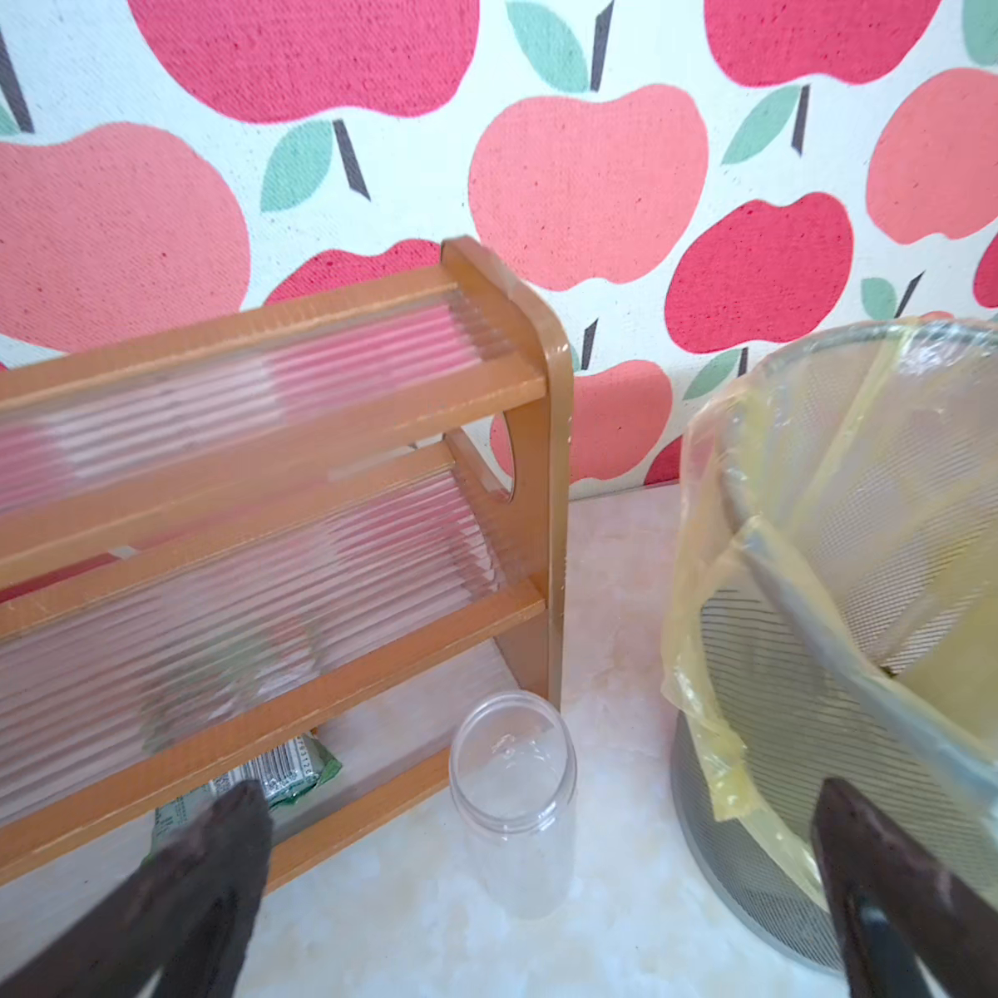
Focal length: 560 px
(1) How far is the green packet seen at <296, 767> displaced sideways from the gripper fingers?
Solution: Approximately 156 mm left.
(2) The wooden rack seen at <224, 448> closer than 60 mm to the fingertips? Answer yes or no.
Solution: no
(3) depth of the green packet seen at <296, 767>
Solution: About 353 mm.
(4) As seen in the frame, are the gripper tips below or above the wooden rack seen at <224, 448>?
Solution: In the frame, the gripper tips are below the wooden rack seen at <224, 448>.
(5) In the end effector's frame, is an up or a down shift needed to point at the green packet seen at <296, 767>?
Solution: It's down.
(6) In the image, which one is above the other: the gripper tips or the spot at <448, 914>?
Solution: In the image, the gripper tips are above the spot at <448, 914>.
